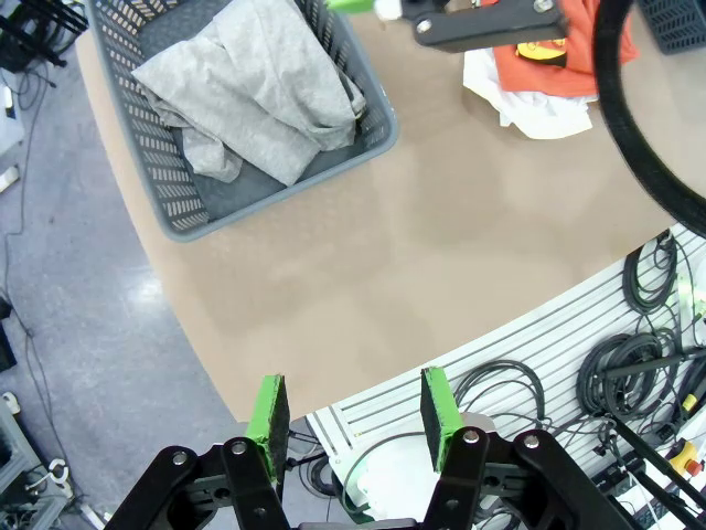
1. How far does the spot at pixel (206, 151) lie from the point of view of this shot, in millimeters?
397 mm, roughly.
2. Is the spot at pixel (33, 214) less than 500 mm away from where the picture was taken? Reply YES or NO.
NO.
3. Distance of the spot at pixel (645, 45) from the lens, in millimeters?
Depth: 447 mm.
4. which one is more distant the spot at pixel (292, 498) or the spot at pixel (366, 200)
The spot at pixel (292, 498), by depth.
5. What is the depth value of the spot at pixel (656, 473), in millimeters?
Depth: 700 mm.
